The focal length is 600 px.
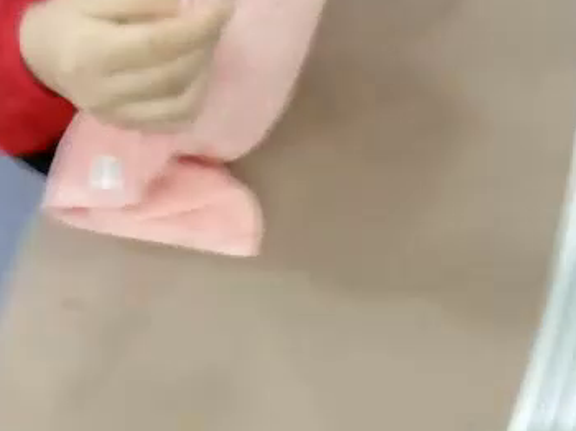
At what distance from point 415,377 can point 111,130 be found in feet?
1.564

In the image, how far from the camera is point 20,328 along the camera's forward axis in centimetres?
67.1

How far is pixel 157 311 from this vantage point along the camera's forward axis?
651 mm

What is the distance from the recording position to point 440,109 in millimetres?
691

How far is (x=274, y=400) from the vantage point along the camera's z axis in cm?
60.0

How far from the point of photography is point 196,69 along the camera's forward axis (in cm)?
34.9

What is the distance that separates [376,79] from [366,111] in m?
0.047

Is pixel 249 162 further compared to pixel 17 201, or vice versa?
pixel 17 201

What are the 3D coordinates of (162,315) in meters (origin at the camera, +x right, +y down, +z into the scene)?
(-0.141, 0.109, 0.649)

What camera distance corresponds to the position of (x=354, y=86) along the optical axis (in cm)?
71.8

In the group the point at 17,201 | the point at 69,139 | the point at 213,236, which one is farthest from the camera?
the point at 17,201

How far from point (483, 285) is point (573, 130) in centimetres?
22.9

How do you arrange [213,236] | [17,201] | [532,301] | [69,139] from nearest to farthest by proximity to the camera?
1. [532,301]
2. [213,236]
3. [69,139]
4. [17,201]

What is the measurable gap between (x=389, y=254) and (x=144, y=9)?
1.301 feet

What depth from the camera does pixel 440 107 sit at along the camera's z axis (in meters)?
0.692

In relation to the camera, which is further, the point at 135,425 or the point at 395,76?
the point at 395,76

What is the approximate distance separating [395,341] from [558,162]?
11.24 inches

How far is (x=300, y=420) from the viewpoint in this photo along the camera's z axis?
58.9 centimetres

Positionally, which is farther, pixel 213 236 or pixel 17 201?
pixel 17 201

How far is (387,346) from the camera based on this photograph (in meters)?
0.601

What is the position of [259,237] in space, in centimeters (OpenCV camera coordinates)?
(-3.2, 2.4, 66.4)

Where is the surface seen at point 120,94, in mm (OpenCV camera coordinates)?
(-98, -73, 342)

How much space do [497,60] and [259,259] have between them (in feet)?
1.273
